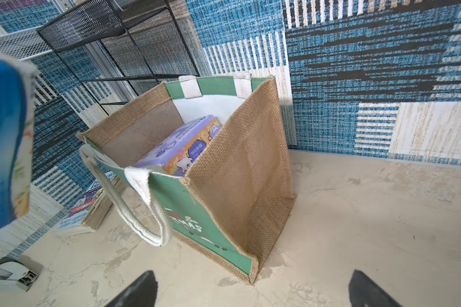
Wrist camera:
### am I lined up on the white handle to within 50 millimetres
No

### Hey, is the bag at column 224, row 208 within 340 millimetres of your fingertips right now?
Yes

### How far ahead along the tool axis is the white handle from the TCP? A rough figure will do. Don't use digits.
One hundred three millimetres

